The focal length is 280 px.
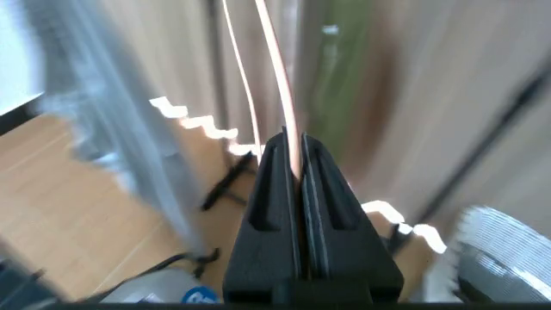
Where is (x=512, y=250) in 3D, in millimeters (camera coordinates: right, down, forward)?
(645, 255, 741)

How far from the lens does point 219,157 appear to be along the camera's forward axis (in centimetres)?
129.7

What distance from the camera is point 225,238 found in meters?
1.077

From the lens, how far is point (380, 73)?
2.556 feet

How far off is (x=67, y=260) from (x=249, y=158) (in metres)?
0.864

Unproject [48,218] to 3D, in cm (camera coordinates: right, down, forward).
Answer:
(-102.9, 28.5, 124.7)

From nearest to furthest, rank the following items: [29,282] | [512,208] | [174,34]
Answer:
1. [29,282]
2. [512,208]
3. [174,34]

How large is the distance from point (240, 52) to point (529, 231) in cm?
97.6

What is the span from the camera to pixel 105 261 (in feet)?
3.694

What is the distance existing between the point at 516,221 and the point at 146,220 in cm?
131.4

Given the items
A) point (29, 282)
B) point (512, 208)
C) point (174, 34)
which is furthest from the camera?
point (174, 34)

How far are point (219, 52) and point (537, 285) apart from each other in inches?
45.80

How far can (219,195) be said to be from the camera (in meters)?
1.180

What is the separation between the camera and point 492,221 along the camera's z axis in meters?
0.756

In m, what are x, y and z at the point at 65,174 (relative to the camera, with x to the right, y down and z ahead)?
(-1.066, 0.095, 1.396)

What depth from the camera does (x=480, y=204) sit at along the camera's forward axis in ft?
2.551

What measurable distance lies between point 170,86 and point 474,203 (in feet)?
4.143

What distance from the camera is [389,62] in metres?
0.748

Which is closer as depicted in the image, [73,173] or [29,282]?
[29,282]

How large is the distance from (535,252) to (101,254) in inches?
57.75

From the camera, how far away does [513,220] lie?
717 millimetres

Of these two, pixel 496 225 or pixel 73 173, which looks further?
pixel 73 173
